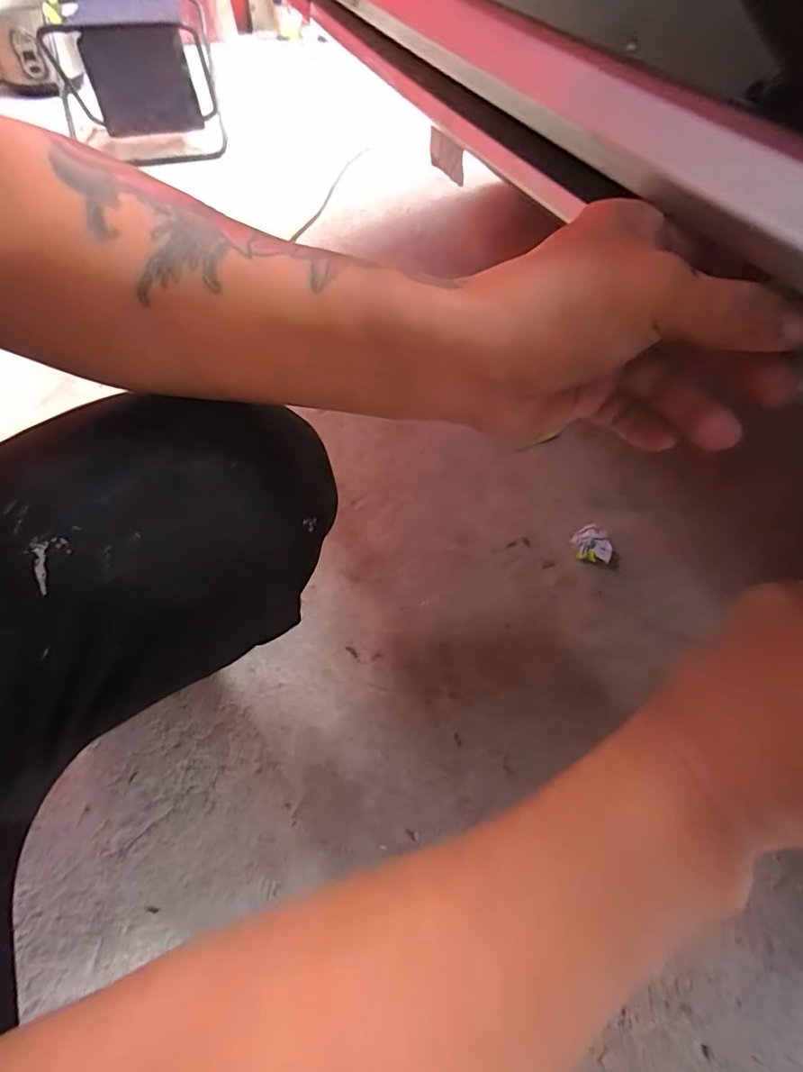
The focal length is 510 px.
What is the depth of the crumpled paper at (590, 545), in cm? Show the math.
Opposite edges: (571, 545), (613, 545)
Real size ≈ 5.6 cm
Size in pixels = 613 − 571 = 42 px
Distance = focal length × real size / size in pixels = 510 × 5.6 / 42 = 68.0 cm
